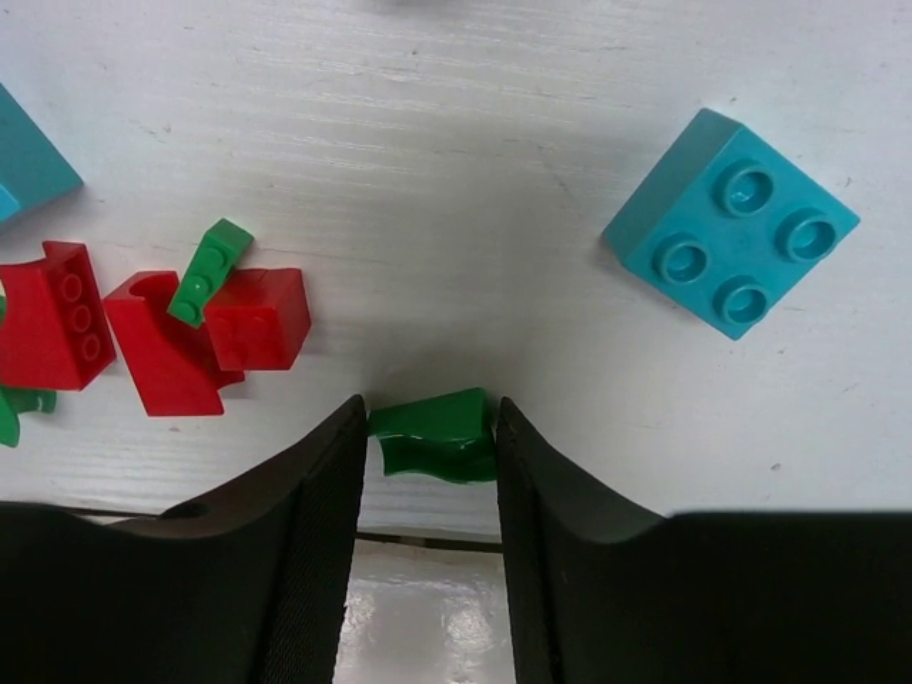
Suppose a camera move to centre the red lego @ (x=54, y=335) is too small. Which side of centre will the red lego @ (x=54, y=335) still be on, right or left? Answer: Left.
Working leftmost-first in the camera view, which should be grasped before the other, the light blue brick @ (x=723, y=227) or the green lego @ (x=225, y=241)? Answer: The green lego.
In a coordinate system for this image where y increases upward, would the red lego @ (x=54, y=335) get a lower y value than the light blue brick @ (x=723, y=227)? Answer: Yes.
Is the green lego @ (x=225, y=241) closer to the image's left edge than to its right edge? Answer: Yes.
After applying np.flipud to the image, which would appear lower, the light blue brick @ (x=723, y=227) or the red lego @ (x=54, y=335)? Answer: The light blue brick.
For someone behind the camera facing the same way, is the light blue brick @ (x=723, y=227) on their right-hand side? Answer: Yes.
